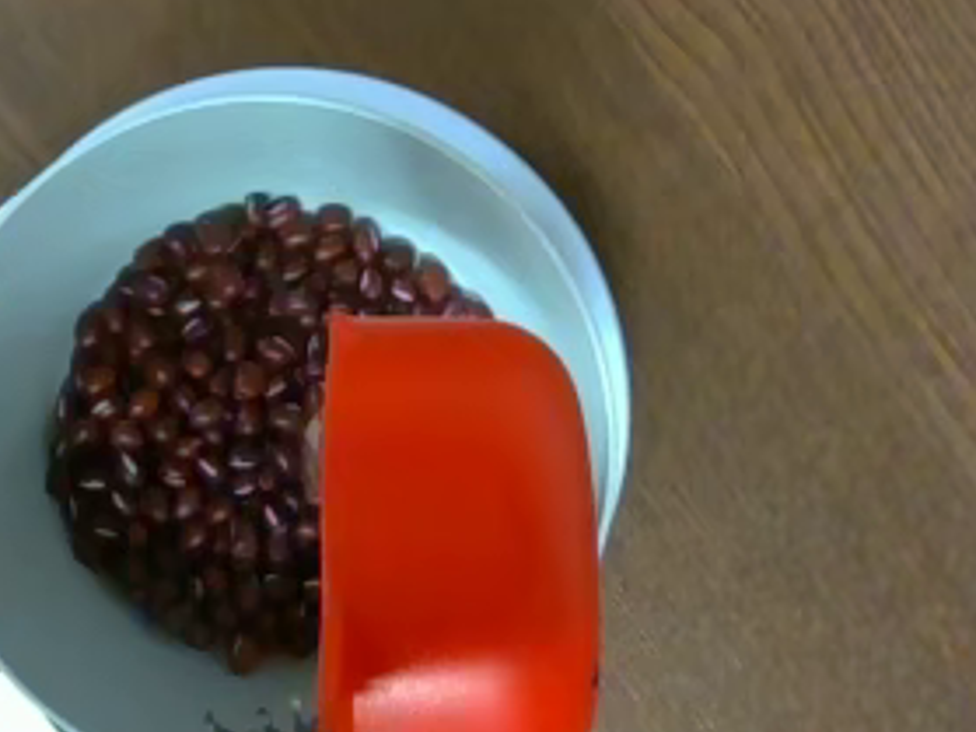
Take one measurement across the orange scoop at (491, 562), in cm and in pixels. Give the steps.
Actual size ≈ 2.6 cm
Endpoints: (324, 559), (596, 565)
Size in the image = √((596 - 324)² + (565 - 559)²) = 272 px
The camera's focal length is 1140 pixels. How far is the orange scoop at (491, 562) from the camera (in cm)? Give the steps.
Depth = focal length × actual size / size in the image = 1140 × 2.6 / 272 = 10.9 cm
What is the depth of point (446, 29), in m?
0.28
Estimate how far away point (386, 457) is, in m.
0.11
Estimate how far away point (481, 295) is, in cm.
23.4
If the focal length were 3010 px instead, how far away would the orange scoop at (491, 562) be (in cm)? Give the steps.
Depth = focal length × actual size / size in the image = 3010 × 2.6 / 272 = 28.8 cm
